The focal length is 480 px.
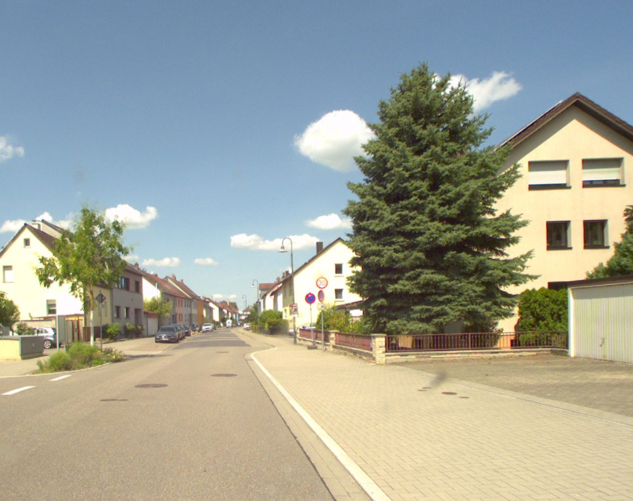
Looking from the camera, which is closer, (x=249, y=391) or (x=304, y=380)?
(x=249, y=391)

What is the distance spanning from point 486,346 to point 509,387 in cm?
1074

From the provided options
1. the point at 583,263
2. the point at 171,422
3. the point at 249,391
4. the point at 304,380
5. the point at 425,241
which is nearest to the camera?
the point at 171,422

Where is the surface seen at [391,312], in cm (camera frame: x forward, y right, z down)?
(1812, 255, 228)

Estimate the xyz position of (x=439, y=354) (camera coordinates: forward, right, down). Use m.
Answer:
(16.71, 3.88, 3.45)

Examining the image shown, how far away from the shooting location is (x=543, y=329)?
21.5m

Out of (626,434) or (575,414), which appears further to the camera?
(575,414)

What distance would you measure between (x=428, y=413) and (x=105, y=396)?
21.3 feet

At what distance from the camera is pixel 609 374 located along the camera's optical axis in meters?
12.1

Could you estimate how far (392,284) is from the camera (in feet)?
59.4

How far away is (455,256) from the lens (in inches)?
673

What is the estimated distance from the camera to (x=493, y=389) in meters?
10.1

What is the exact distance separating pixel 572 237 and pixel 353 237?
37.9 ft

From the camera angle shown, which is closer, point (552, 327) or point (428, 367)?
point (428, 367)

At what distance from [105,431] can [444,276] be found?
13003 mm

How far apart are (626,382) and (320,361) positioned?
9283 mm

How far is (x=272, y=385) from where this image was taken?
38.0ft

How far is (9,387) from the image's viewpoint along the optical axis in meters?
10.8

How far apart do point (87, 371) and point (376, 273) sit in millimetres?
11211

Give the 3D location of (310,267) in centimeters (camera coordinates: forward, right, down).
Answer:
(5372, -114, 189)

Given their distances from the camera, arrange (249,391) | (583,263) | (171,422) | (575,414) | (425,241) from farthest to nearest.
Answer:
(583,263)
(425,241)
(249,391)
(575,414)
(171,422)

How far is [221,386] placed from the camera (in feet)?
36.5

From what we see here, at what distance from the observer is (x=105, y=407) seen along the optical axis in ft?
26.5
